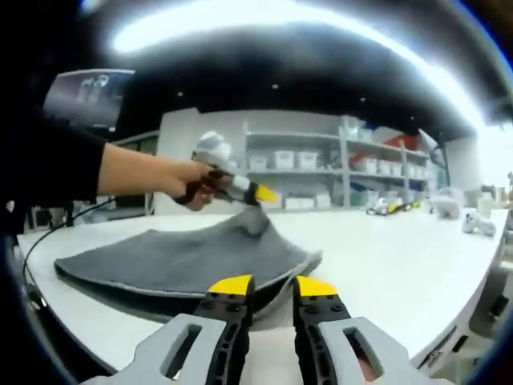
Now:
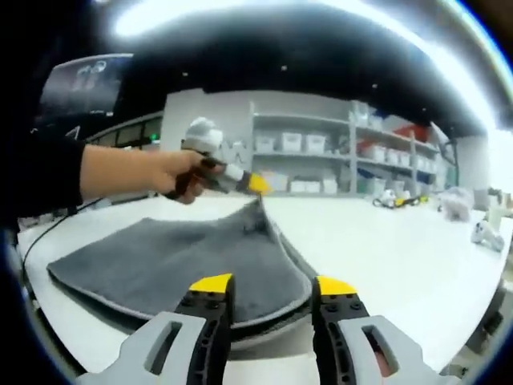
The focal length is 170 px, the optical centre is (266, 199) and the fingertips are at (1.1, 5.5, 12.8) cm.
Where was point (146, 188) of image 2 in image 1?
[158, 191]
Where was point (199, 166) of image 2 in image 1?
[208, 176]
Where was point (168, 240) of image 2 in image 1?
[175, 245]
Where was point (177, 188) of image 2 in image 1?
[187, 194]
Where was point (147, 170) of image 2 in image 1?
[161, 174]
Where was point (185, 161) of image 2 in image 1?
[195, 170]
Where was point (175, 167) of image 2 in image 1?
[185, 174]
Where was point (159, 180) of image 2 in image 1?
[171, 184]
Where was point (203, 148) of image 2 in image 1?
[212, 161]
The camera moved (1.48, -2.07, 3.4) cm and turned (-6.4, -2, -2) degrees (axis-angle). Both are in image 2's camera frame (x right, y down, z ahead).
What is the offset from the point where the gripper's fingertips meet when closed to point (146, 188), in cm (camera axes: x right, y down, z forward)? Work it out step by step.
In image 1: (158, 191)
Lens distortion: too large to triangulate
Depth by eye: about 22.6 cm
Right of the camera: about -19.6 cm
Down from the camera: about -1.8 cm
Offset = (right, down, depth) - fingertips = (-19.6, -1.8, 22.6) - (1.1, 5.5, 12.8) = (-20.7, -7.3, 9.8) cm
Between the fingers? no
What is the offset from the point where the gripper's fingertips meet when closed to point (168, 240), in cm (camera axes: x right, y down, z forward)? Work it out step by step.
In image 1: (175, 245)
Lens distortion: too large to triangulate
Depth by eye: about 27.2 cm
Right of the camera: about -18.2 cm
Down from the camera: about 7.5 cm
Offset = (right, down, depth) - fingertips = (-18.2, 7.5, 27.2) - (1.1, 5.5, 12.8) = (-19.3, 2.0, 14.4) cm
Between the fingers? no
